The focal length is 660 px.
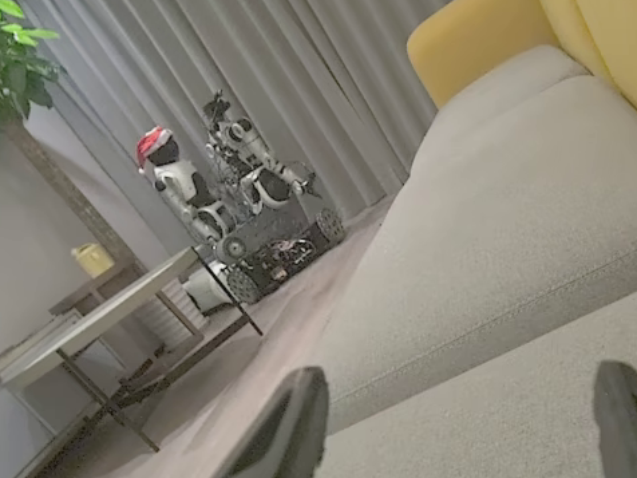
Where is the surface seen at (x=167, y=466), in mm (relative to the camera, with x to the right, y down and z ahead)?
(-467, 711, 2103)

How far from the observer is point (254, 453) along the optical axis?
0.292 feet

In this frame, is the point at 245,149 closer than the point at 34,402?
No

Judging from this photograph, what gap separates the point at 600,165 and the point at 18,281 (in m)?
3.283

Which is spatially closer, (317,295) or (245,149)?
(317,295)

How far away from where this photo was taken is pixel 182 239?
4.561 m

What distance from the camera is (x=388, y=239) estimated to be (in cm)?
113.3

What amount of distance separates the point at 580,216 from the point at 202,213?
3.511m

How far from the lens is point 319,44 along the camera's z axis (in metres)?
3.978

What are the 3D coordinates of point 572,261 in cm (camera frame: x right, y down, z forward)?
(25.4, 2.0, 63.8)

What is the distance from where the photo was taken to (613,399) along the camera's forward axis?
8.9 centimetres

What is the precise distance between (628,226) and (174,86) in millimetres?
3939

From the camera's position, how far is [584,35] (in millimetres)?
1610

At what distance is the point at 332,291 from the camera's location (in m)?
2.780

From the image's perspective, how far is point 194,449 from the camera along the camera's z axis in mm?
2076

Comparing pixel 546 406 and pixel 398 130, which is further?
pixel 398 130

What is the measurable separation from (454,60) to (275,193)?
4.221 ft

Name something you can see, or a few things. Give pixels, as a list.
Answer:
- low table (131,315)
